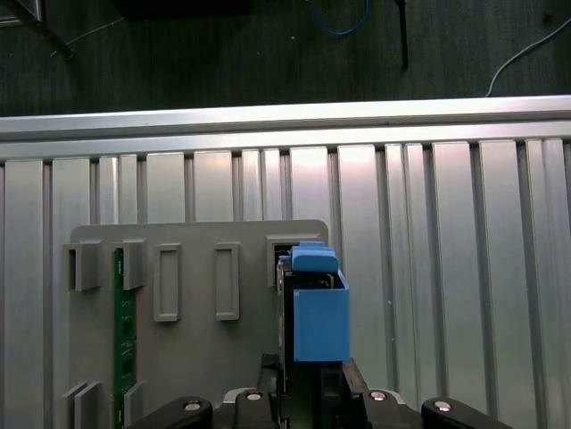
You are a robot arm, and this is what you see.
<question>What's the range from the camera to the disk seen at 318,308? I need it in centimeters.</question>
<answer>12.9 centimeters</answer>
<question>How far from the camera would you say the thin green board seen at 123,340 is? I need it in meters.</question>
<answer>0.258 meters</answer>
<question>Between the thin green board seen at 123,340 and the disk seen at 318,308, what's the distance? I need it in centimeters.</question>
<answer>19.2 centimeters</answer>
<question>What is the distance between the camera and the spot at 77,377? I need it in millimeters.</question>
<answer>274 millimeters</answer>
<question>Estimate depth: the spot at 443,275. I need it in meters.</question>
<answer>0.287 meters</answer>
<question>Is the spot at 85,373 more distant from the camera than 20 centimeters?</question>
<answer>yes</answer>
